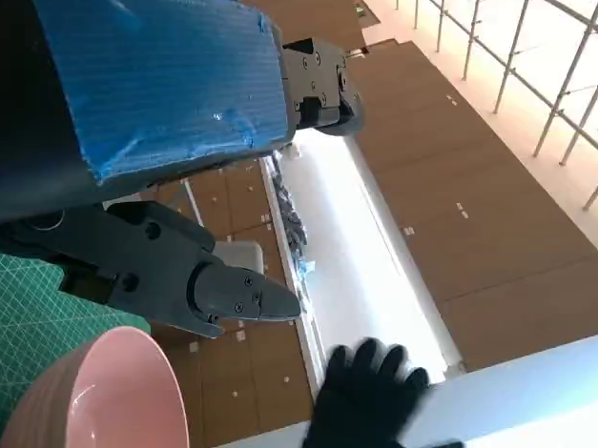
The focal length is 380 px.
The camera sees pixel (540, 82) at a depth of 115 in.
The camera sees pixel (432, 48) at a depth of 150 in.
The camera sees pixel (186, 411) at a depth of 70 in.
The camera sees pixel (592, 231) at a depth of 92 in.
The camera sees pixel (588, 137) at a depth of 102 in.
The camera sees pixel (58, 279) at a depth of 17 in.
